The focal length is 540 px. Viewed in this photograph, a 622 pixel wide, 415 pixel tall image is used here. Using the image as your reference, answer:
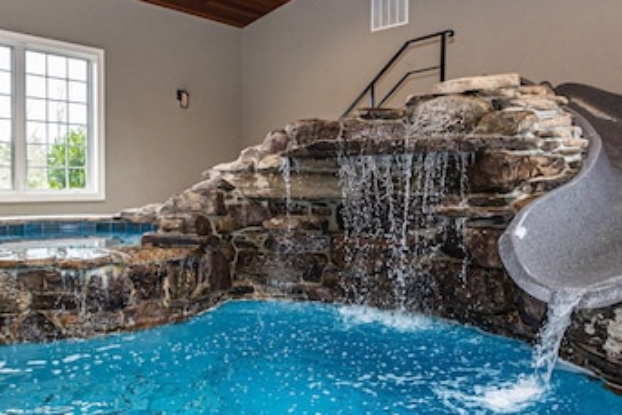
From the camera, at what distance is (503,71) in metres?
5.51

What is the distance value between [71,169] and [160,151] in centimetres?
117

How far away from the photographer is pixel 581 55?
5040 mm

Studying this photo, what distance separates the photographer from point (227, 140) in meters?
8.01

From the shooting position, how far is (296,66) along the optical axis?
24.4 feet

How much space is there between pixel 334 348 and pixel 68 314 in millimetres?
1480

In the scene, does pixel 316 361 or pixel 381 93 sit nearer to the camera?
pixel 316 361

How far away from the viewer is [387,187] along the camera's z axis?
150 inches

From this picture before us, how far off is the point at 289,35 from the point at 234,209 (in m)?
4.18

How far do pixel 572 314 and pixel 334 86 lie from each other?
5.10 meters

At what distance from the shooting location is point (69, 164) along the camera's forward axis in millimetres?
6451

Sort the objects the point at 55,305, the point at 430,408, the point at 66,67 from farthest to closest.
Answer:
the point at 66,67
the point at 55,305
the point at 430,408

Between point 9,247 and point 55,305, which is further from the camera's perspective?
point 9,247

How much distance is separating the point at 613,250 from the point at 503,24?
11.8 feet

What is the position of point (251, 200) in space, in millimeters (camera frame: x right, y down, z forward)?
(-456, -48, 4103)

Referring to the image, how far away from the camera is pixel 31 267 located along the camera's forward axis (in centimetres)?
288

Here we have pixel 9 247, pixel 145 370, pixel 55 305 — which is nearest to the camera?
pixel 145 370

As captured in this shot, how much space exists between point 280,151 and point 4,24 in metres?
3.86

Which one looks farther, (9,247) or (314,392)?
(9,247)

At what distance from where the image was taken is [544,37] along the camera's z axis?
5.25m

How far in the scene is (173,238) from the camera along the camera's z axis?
3522 millimetres

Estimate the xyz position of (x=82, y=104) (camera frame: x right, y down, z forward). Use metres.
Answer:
(-2.75, -1.23, 6.53)

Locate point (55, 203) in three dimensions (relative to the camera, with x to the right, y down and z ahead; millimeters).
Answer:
(-2981, -33, 6268)
